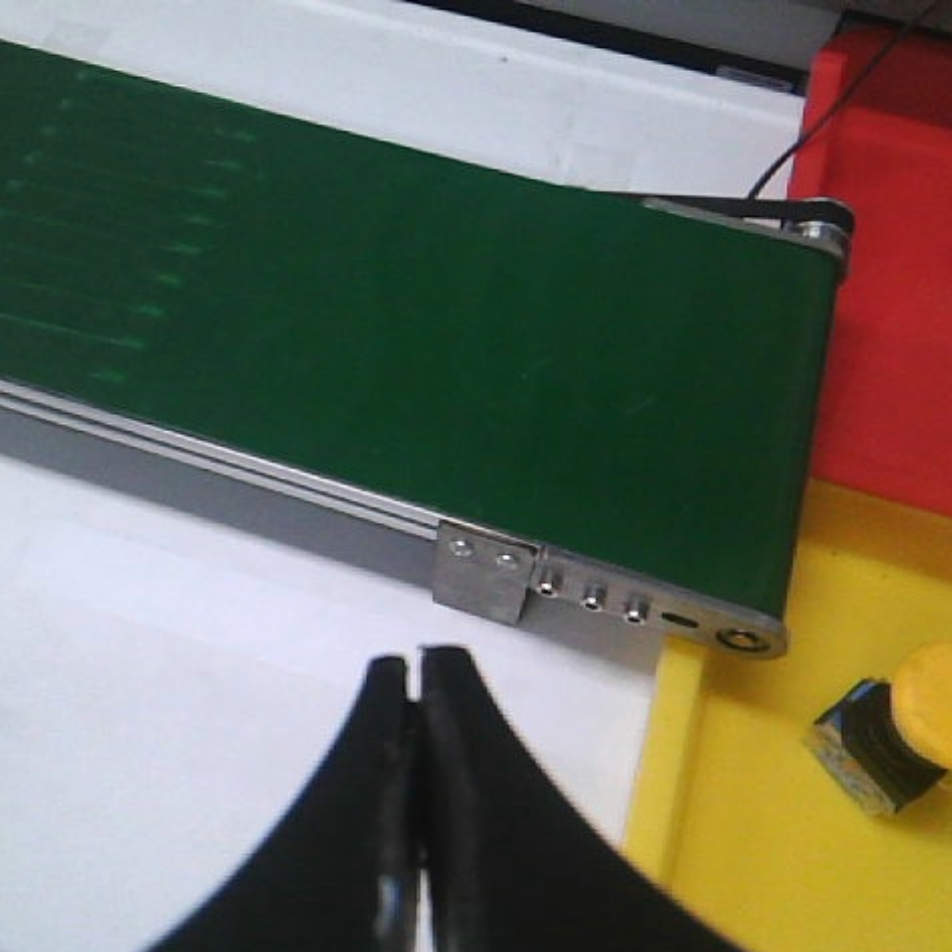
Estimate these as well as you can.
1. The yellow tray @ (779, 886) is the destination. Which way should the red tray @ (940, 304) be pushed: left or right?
Left
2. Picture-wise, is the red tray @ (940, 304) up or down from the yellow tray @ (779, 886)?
Up
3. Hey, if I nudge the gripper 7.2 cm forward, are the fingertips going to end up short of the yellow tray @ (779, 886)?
Yes
